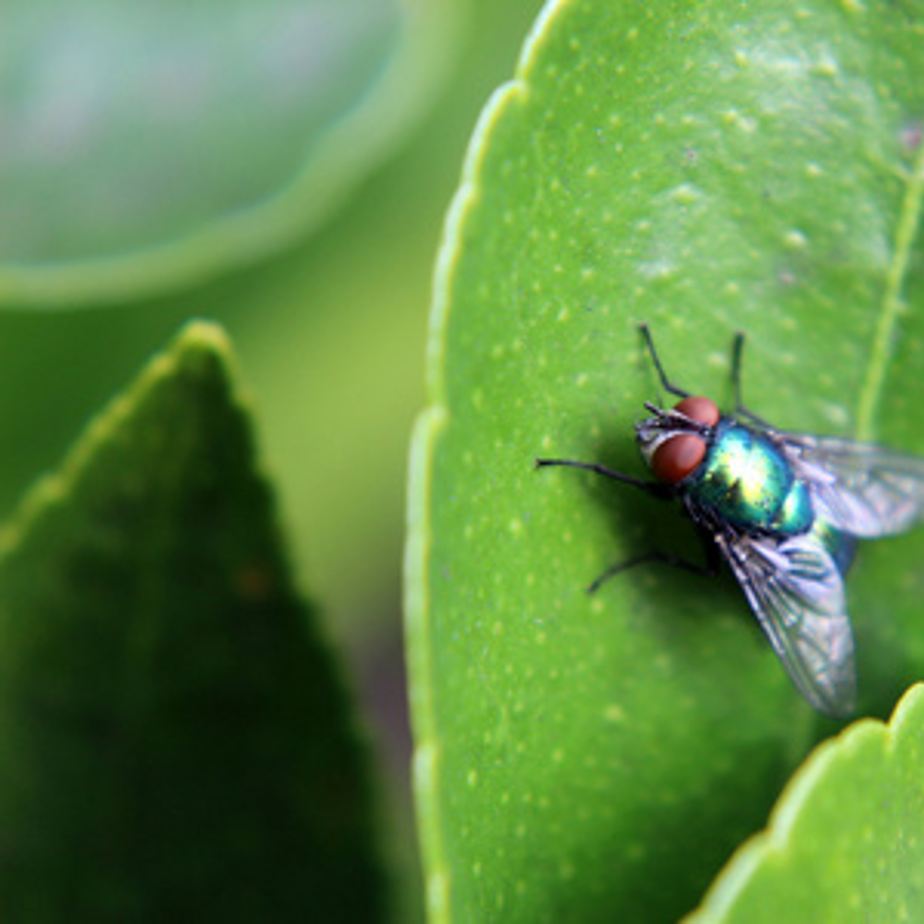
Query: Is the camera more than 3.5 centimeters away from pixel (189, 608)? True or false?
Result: true
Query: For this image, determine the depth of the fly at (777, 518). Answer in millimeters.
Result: 76 millimeters
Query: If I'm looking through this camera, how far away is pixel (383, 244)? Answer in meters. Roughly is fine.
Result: 0.09 meters
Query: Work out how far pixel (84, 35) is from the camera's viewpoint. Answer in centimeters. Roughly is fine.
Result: 8 centimeters
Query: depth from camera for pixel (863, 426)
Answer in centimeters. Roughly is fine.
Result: 6 centimeters
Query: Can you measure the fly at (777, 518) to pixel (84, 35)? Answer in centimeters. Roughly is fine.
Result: 3 centimeters
